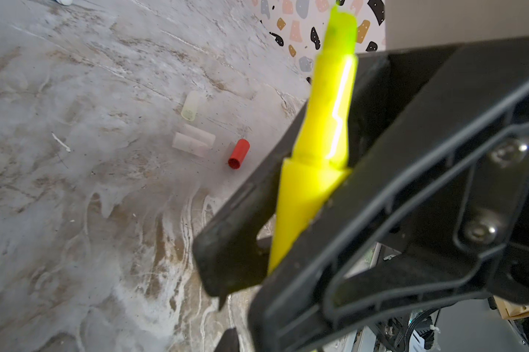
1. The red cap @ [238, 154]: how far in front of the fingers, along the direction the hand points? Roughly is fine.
Approximately 23 centimeters
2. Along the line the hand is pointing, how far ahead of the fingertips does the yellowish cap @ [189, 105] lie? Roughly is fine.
Approximately 26 centimeters
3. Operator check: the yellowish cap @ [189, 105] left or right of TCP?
Left
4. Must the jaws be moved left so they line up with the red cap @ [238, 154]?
Yes
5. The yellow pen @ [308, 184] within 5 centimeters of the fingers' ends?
No
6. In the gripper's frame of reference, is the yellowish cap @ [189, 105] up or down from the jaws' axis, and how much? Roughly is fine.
Up: 5 centimeters
